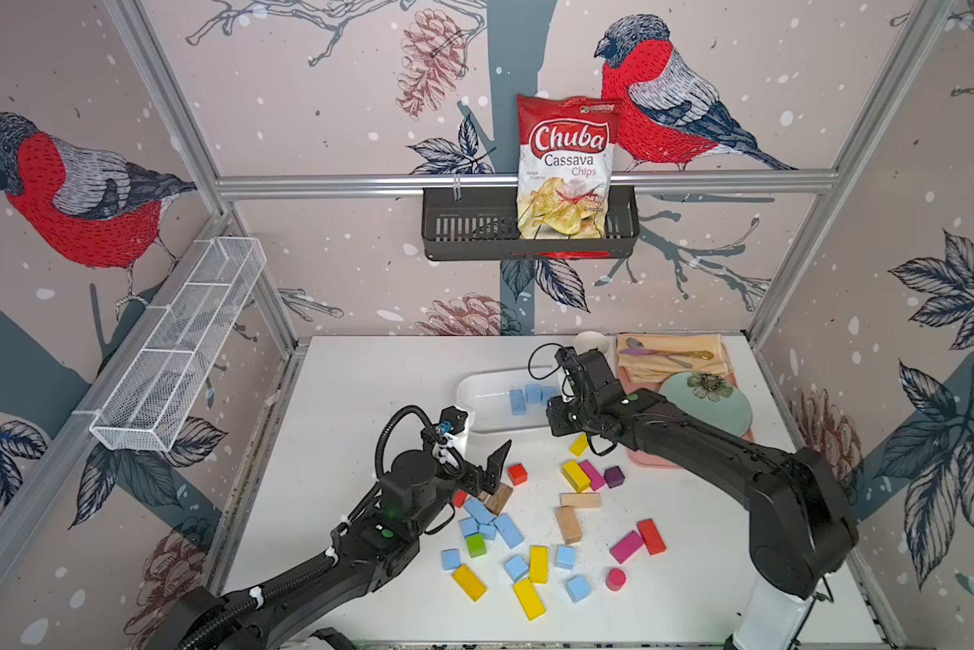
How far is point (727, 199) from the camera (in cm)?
99.8
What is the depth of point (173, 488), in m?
0.848
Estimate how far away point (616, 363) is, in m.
1.151
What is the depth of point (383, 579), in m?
0.602
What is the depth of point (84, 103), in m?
0.680
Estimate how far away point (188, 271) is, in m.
0.839
